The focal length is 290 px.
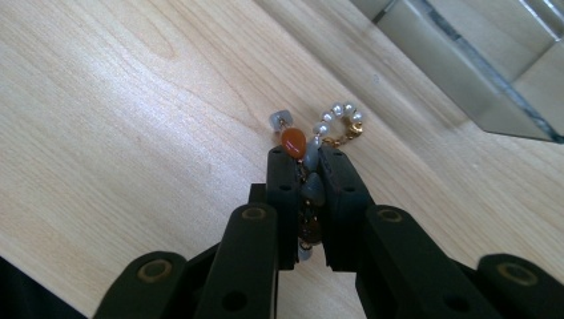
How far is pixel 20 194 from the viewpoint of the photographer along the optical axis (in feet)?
0.456

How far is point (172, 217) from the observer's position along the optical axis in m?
0.137

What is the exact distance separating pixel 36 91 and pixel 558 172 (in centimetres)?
23.5

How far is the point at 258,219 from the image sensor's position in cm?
7.1

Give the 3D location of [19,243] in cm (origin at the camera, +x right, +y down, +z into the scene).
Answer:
(-13.1, 4.2, 14.3)

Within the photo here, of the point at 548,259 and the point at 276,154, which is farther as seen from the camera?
the point at 548,259

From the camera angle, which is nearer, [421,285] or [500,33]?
[421,285]

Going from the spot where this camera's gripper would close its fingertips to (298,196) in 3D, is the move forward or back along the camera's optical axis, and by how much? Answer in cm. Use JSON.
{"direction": "back", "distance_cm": 3.1}

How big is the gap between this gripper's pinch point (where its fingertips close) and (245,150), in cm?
3.3

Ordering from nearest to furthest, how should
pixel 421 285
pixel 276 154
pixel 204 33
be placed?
pixel 421 285
pixel 276 154
pixel 204 33

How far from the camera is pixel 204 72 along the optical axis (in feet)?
0.410

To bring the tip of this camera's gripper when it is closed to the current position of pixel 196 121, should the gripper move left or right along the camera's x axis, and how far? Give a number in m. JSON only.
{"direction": "left", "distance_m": 0.047}

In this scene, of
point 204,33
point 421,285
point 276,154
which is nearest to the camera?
point 421,285

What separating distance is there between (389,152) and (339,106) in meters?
0.030

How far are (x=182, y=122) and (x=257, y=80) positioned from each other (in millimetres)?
38

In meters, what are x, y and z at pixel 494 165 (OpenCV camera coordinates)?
(0.094, 0.002, 0.126)

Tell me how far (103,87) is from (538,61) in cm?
18.5

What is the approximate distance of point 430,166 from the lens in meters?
0.127

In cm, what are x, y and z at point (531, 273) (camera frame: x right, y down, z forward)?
(4.9, 2.2, 5.6)

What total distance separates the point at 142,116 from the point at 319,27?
0.086 metres

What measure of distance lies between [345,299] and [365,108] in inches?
3.63

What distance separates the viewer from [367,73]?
0.399 ft

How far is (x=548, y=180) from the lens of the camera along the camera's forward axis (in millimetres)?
126

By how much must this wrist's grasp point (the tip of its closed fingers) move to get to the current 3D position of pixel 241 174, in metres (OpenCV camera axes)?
(-0.027, -0.002, 0.020)

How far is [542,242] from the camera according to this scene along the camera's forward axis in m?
0.131

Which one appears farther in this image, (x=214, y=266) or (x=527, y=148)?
(x=527, y=148)

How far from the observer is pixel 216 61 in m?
0.124
